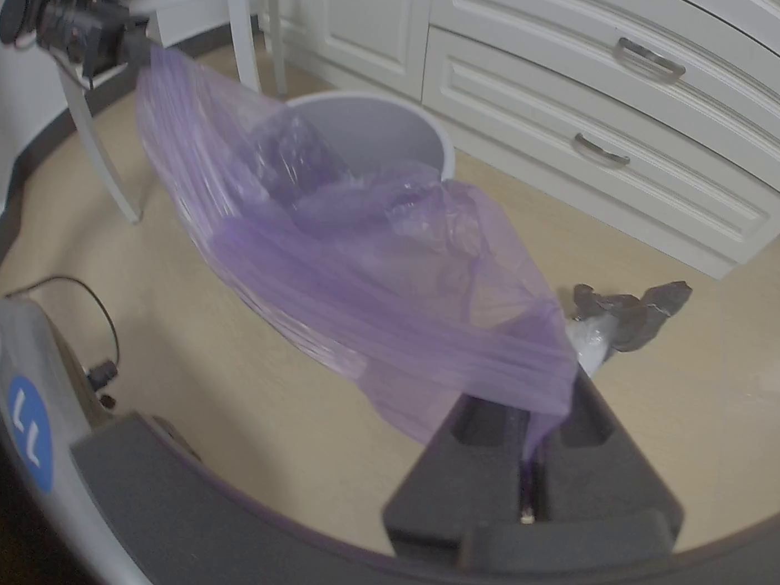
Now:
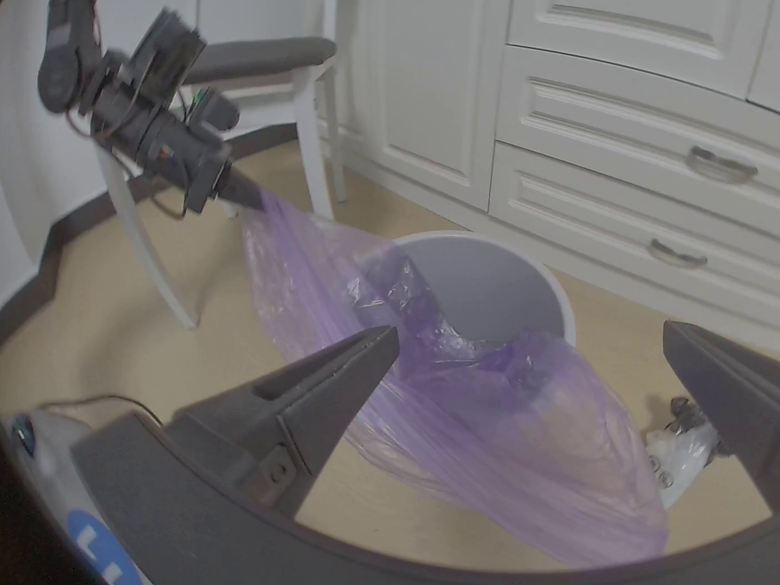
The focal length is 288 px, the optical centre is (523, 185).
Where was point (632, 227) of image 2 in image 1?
[557, 119]
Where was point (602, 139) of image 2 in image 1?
[532, 24]
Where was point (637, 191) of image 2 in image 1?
[563, 81]
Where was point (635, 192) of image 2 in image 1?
[561, 82]
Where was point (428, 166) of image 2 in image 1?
[366, 54]
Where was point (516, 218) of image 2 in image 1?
[447, 106]
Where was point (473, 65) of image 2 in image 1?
out of view
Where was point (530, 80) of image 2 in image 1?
out of view
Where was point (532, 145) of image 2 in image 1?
[464, 29]
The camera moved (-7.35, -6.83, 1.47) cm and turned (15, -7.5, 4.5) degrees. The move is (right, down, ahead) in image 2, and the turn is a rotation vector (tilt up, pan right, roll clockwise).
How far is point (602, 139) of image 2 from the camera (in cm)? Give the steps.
Match in image 1: (532, 24)
Lens distortion: too large to triangulate
Depth ~ 47.0 cm
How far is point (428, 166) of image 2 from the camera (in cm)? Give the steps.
Match in image 1: (366, 54)
Lens distortion: too large to triangulate
Depth ~ 69.2 cm
